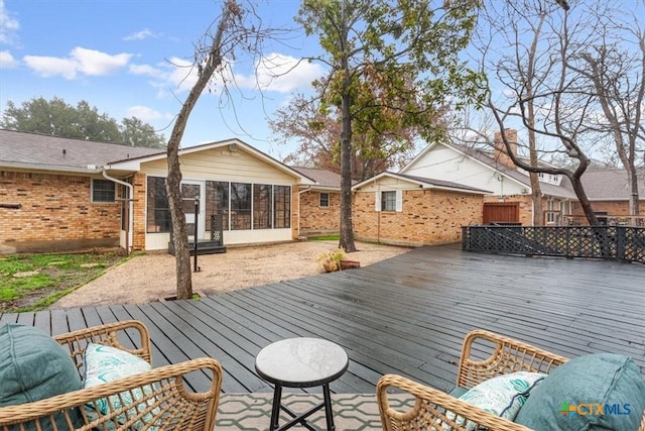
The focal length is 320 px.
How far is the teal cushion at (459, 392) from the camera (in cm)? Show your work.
Opposite edges: (448, 393), (468, 389)
Real size ≈ 10.9 cm
Size in the image = √((468 - 448)² + (393 - 389)²) = 20 px
Depth = focal length · real size / size in the image = 320 · 10.9 / 20 = 174.4 cm
